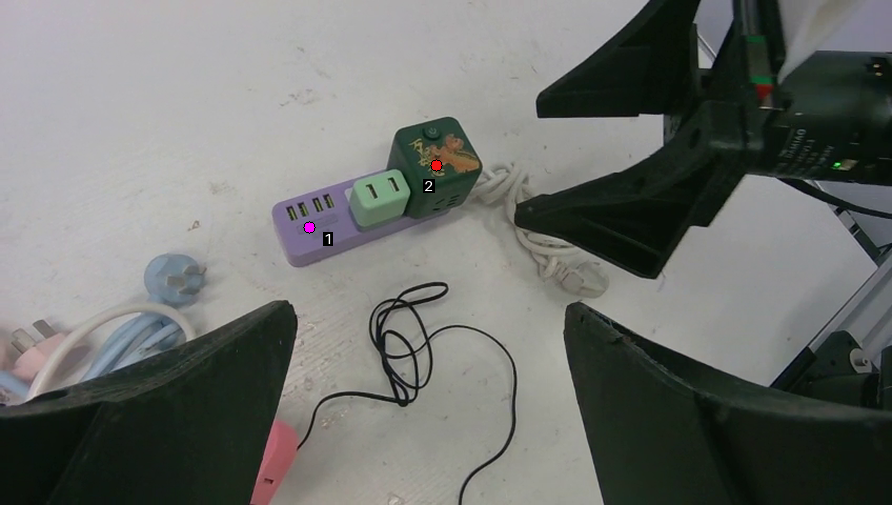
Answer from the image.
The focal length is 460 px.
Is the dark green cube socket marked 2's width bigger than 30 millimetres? Yes.
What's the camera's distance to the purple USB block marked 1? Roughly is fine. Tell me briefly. 366 millimetres.
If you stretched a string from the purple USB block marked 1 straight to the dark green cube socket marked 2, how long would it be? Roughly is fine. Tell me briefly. My estimate is 114 millimetres.
